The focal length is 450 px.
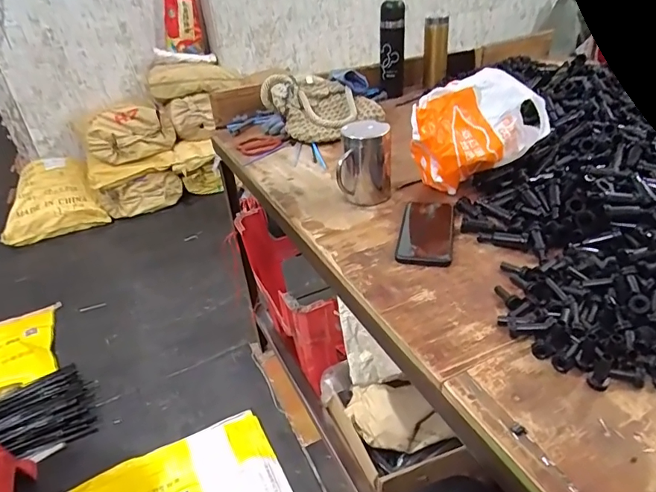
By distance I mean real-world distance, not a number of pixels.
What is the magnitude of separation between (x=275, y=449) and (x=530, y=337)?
938 millimetres

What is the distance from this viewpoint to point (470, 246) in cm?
62.9

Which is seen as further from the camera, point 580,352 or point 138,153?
point 138,153

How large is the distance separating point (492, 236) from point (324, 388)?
1.977 feet

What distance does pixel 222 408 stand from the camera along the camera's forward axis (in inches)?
50.95

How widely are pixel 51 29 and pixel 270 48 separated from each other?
3.493 feet

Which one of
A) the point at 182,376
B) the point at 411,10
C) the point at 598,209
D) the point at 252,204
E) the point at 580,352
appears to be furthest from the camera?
the point at 411,10

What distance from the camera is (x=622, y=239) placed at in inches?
22.43

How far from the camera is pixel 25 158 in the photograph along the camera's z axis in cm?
241.1

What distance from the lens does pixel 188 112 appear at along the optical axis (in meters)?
2.128

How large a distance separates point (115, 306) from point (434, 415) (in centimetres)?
131.7

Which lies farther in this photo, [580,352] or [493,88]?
[493,88]

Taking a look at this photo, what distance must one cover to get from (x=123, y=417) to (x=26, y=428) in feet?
0.784

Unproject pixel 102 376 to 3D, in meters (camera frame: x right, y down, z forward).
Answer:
(-0.690, 0.398, 1.392)

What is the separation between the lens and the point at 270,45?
2.480 m

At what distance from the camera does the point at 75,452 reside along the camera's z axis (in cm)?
120.5

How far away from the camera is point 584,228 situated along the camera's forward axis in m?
0.581

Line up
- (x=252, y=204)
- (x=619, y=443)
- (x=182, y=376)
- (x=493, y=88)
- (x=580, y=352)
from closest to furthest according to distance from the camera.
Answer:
(x=619, y=443) → (x=580, y=352) → (x=493, y=88) → (x=252, y=204) → (x=182, y=376)

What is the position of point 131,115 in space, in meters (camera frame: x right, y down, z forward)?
(-0.885, -0.586, 2.049)

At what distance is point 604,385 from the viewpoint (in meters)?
0.423

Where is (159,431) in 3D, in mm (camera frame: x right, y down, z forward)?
(-459, 508, 1242)

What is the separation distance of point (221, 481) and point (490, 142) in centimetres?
98.5

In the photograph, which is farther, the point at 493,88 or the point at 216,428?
the point at 216,428
